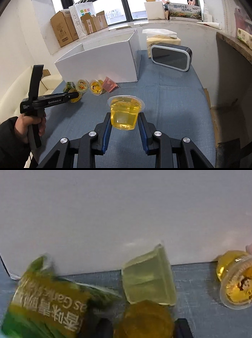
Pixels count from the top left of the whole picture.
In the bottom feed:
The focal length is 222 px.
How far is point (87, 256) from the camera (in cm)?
14.6
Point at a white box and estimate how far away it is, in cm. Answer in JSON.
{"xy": [148, 180], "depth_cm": 11.1}
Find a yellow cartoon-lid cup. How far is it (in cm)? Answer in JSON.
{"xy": [245, 284], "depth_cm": 15.0}
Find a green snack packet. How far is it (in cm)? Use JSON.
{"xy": [43, 317], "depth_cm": 10.9}
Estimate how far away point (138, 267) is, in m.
0.141
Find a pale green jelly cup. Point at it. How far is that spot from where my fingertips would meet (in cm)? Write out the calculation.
Where the fingertips would meet: pixel (142, 325), depth ≈ 13.1 cm
Pale green jelly cup: pixel (148, 281), depth ≈ 13.3 cm
Ahead = object depth − fingertip depth = 13.3 − 13.1 = 0.2 cm
Right of the fingertips ≈ 0.3 cm
Down from the fingertips ≈ -2.6 cm
Straight-line distance = √(ahead² + right² + down²) = √(0.2² + 0.3² + (-2.6)²) = 2.6 cm
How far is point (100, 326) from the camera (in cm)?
10.9
